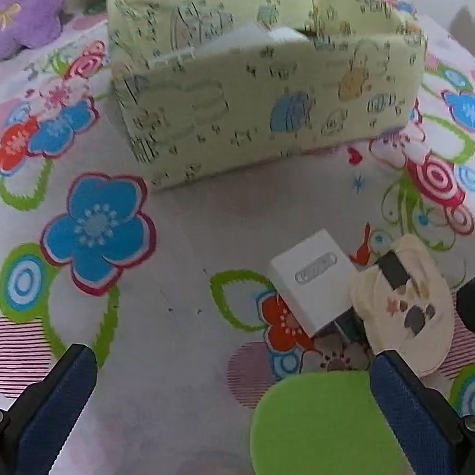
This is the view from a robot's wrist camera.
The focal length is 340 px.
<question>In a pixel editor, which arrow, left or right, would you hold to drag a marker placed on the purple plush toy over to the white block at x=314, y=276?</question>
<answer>Right.</answer>
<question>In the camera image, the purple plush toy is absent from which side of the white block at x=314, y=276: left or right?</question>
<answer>Right.</answer>
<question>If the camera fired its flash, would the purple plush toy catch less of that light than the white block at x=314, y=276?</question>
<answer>Yes.</answer>
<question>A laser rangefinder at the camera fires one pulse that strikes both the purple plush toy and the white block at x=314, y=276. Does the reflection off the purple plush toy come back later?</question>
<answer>Yes.</answer>
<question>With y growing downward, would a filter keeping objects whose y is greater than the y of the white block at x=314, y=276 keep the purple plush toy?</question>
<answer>No.</answer>
